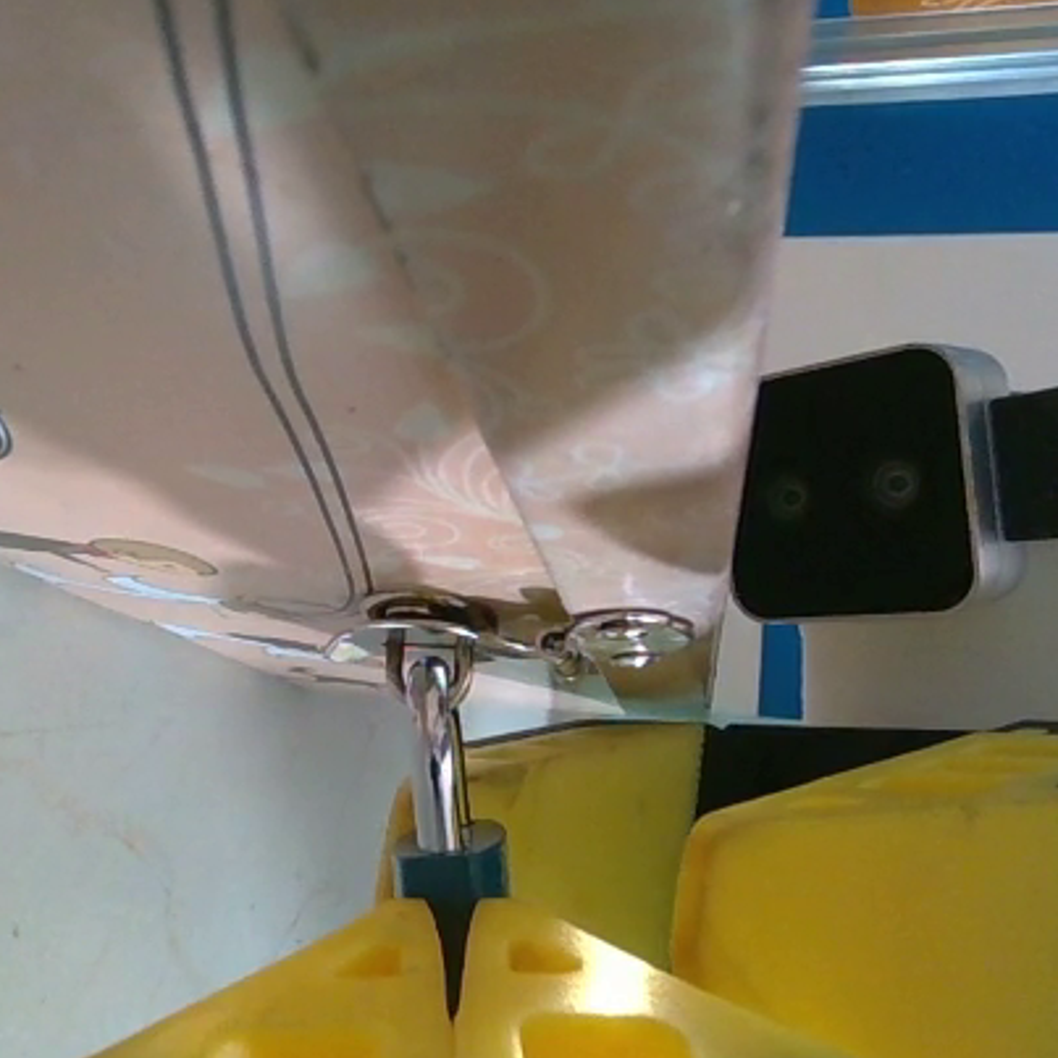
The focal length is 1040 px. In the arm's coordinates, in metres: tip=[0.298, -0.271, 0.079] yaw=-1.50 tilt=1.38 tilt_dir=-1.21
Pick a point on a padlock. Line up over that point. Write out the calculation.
Padlock: at (452, 867)
Going straight down, the gripper lands at: (456, 965)
Gap right in the picture: about 0.003 m
Gap up in the picture: about 0.009 m
Picture right, in the arm's axes = (cos(yaw), sin(yaw)) = (cos(-1.50), sin(-1.50)) = (0.071, -0.997)
Picture up, in the arm's axes = (-sin(yaw), cos(yaw)) = (0.997, 0.071)
Move = gap right * picture right + gap up * picture up = 0.003 * (0.071, -0.997) + 0.009 * (0.997, 0.071) = (0.009, -0.002) m
New position = tip + move = (0.298, -0.271) + (0.009, -0.002) = (0.307, -0.273) m
Length of the move = sqrt(0.009^2 + (-0.002)^2) = 0.009 m
Lined up before the move (within 0.02 m)? 0.009 < 0.02, so yes
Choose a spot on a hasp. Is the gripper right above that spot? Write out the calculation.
Hasp: at (444, 626)
Going straight down, the gripper lands at: (456, 965)
Gap right in the picture: about 0.021 m
Gap up in the picture: about 0.028 m
Picture right, in the arm's axes = (cos(yaw), sin(yaw)) = (cos(-1.50), sin(-1.50)) = (0.071, -0.997)
Picture up, in the arm's axes = (-sin(yaw), cos(yaw)) = (0.997, 0.071)
Move = gap right * picture right + gap up * picture up = 0.021 * (0.071, -0.997) + 0.028 * (0.997, 0.071) = (0.029, -0.019) m
New position = tip + move = (0.298, -0.271) + (0.029, -0.019) = (0.327, -0.290) m
Length of the move = sqrt(0.029^2 + (-0.019)^2) = 0.035 m
Lined up (within 0.02 m)? 0.035 >= 0.02, so no
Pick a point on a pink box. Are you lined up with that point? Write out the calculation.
Pink box: at (465, 245)
Going straight down, the gripper lands at: (456, 965)
Gap right in the picture: about -0.034 m
Gap up in the picture: about 0.059 m
Picture right, in the arm's axes = (cos(yaw), sin(yaw)) = (cos(-1.50), sin(-1.50)) = (0.071, -0.997)
Picture up, in the arm's axes = (-sin(yaw), cos(yaw)) = (0.997, 0.071)
Move = gap right * picture right + gap up * picture up = -0.034 * (0.071, -0.997) + 0.059 * (0.997, 0.071) = (0.056, 0.038) m
New position = tip + move = (0.298, -0.271) + (0.056, 0.038) = (0.354, -0.233) m
Length of the move = sqrt(0.056^2 + 0.038^2) = 0.068 m
Lined up (within 0.02 m)? 0.068 >= 0.02, so no
